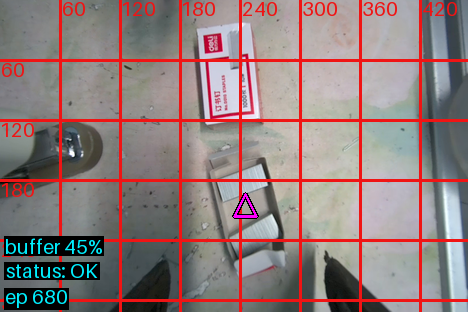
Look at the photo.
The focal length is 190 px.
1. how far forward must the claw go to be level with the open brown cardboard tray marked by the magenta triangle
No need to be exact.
26 mm
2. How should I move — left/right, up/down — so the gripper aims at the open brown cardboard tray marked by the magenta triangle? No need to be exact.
Right 1 mm / up 14 mm
